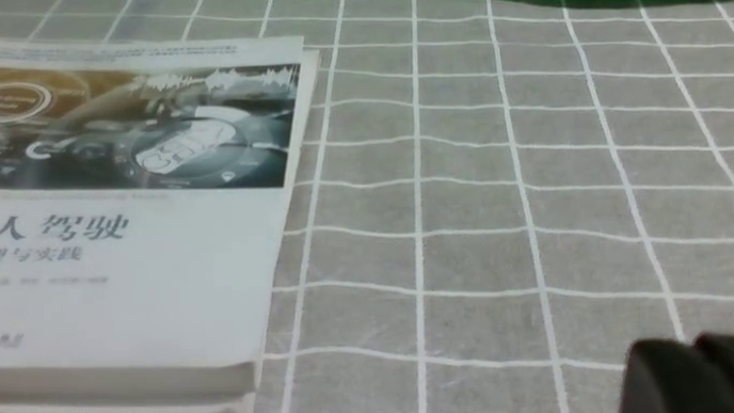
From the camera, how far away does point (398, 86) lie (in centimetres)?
54.0

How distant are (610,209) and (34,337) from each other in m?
0.250

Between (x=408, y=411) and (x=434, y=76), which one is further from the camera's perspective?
(x=434, y=76)

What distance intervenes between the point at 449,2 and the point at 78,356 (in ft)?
1.305

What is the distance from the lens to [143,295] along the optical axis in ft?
1.140

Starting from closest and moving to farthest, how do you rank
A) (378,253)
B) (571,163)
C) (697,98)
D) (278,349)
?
(278,349) < (378,253) < (571,163) < (697,98)

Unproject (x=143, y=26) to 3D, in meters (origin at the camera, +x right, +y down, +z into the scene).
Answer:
(-0.143, -0.115, 0.611)

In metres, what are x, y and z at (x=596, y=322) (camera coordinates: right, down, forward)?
(0.087, 0.044, 0.374)

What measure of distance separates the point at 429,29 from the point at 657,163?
19.2 centimetres

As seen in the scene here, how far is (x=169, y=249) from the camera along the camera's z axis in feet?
1.220

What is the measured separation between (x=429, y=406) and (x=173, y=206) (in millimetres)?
136

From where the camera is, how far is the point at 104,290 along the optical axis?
1.147 feet

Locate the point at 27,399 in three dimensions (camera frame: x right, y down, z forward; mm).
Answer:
(-110, 63, 315)

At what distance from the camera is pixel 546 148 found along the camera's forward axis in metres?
0.482

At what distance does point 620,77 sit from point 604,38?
0.054 metres

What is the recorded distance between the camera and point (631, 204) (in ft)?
1.449

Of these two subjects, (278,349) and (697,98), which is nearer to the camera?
(278,349)

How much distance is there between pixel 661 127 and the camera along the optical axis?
19.60 inches

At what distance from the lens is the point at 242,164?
1.389ft

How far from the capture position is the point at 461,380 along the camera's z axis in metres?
0.349

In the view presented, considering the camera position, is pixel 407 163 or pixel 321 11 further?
pixel 321 11

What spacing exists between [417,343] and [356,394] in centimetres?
3.4

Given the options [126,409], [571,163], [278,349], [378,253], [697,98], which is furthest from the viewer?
[697,98]
